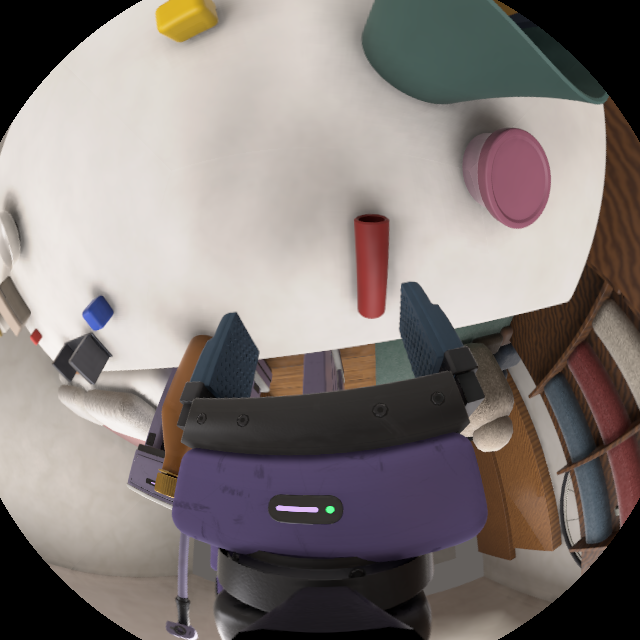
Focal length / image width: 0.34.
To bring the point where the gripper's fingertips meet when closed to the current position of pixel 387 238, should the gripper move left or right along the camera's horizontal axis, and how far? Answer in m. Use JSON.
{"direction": "right", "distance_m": 0.044}

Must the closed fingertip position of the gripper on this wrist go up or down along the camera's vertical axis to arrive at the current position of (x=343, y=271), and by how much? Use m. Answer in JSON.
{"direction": "up", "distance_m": 0.040}

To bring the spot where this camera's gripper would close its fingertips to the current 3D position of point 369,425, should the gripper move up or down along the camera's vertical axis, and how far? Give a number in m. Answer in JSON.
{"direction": "down", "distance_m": 0.028}

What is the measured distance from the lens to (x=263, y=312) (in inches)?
7.97

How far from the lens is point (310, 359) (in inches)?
23.34

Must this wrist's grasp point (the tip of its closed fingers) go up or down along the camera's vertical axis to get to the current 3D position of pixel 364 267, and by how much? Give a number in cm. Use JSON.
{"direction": "up", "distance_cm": 3.7}

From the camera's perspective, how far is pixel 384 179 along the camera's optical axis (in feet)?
0.408

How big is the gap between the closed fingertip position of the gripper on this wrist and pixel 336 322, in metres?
0.082

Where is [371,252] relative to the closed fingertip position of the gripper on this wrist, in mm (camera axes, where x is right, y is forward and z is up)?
(33, 7, 45)

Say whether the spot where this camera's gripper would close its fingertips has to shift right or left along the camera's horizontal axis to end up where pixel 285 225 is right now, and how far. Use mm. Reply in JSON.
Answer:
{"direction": "left", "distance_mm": 26}

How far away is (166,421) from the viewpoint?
0.479 feet

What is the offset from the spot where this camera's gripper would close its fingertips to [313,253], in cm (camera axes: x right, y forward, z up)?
(-0.6, 3.2, 5.2)

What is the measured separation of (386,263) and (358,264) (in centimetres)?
2.0

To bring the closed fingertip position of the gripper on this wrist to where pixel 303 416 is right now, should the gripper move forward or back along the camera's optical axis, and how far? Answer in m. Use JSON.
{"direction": "back", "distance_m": 0.070}

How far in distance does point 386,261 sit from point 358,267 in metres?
0.021

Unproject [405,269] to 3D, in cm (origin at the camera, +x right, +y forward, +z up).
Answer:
(7.2, 17.2, 4.2)

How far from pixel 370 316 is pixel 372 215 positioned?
0.079 metres

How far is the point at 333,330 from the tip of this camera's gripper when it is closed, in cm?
8.9

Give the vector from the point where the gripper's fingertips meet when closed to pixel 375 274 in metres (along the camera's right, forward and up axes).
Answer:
(0.038, 0.018, 0.033)

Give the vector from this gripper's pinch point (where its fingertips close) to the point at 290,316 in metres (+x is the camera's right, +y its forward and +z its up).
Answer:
(-0.029, 0.075, 0.004)
